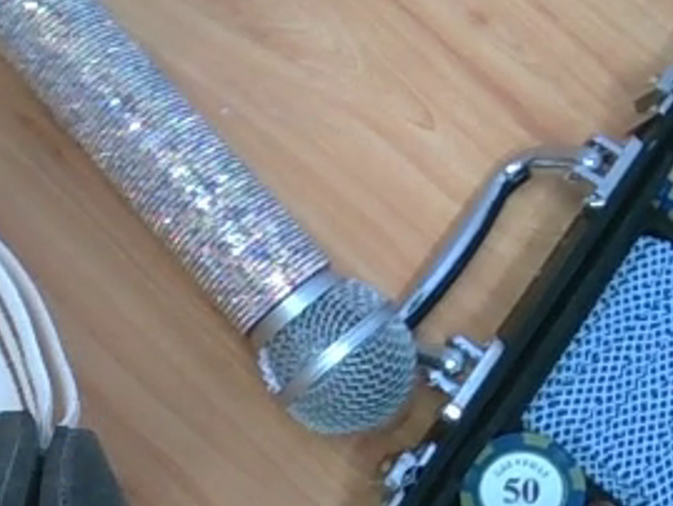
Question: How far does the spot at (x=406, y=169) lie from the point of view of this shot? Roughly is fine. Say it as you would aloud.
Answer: forty-three centimetres

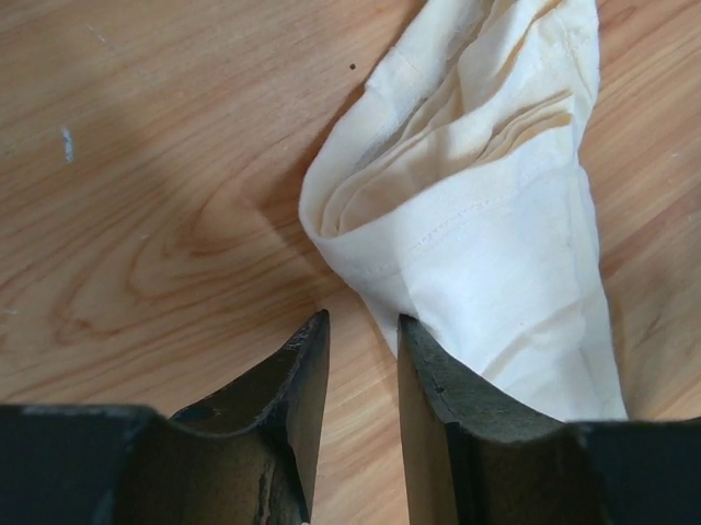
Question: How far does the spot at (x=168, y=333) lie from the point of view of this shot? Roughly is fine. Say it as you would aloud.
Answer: thirteen centimetres

